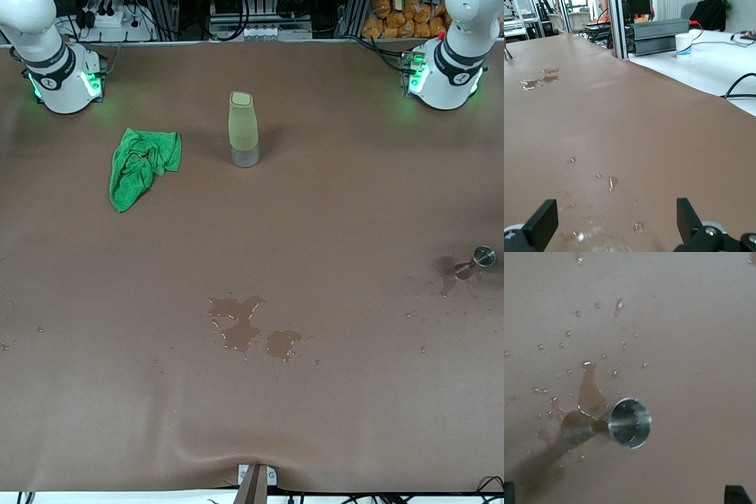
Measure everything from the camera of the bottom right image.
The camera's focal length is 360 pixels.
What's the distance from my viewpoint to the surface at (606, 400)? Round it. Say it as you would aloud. Eighteen inches.
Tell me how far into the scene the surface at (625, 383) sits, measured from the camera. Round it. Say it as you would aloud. Nineteen inches.
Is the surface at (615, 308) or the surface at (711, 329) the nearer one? The surface at (615, 308).
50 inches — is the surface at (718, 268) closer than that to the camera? Yes.
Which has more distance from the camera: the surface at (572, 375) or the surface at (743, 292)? The surface at (743, 292).
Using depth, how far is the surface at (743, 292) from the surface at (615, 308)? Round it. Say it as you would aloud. Twelve inches.
